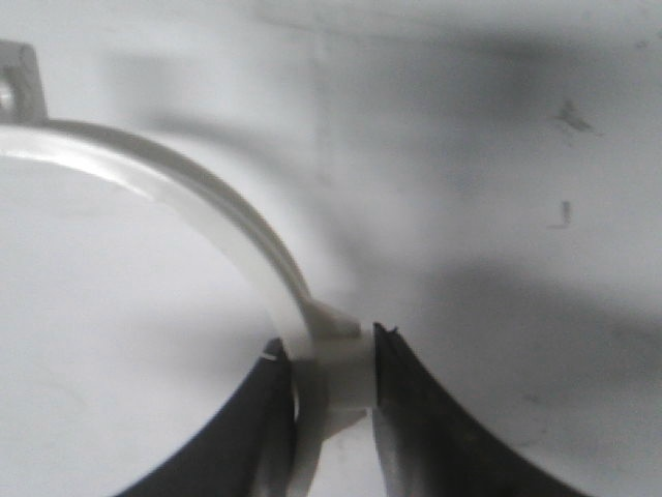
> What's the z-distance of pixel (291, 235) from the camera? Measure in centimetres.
~15.3 centimetres
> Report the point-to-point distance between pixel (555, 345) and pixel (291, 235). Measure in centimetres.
~8.7 centimetres
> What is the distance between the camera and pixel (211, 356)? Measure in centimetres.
~16.4 centimetres
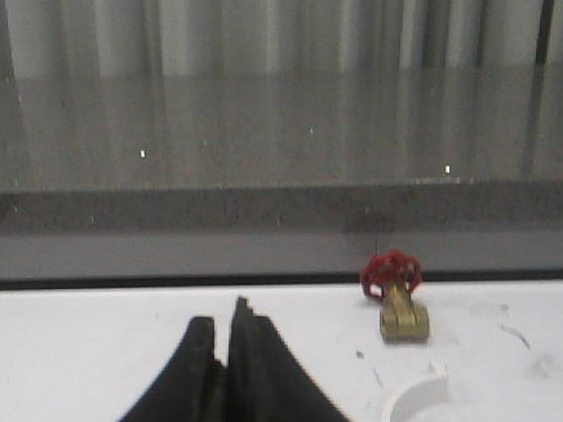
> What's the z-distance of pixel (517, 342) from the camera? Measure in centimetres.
~50.0 centimetres
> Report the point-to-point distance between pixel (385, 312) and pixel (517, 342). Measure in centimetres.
~10.0 centimetres
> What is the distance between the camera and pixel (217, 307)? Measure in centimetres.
~55.0 centimetres
